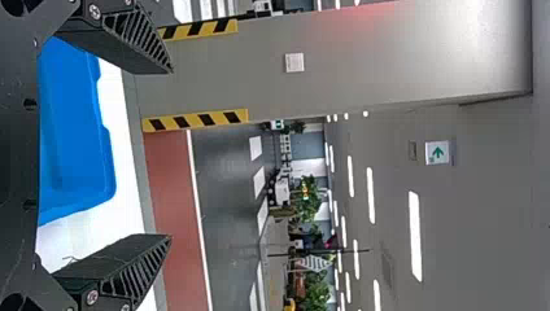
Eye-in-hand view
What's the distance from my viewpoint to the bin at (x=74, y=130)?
45.4 cm
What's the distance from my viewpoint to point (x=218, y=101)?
197.5 cm
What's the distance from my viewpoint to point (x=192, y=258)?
294.0 cm
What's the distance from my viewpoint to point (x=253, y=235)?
614.2 cm
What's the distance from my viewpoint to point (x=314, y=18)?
188.1 cm
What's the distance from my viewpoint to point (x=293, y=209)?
881.1 cm
